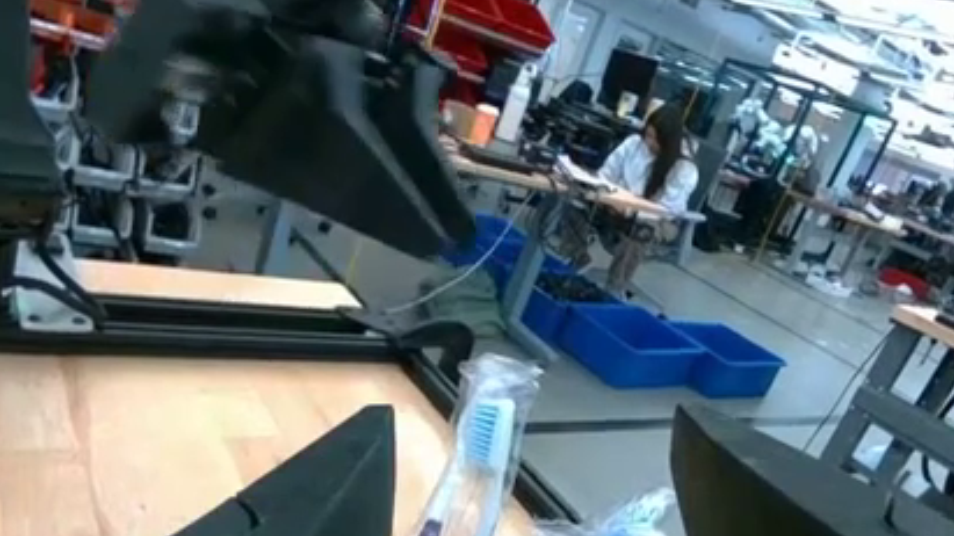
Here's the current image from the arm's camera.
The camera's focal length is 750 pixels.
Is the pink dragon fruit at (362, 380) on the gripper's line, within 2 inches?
Not in the image
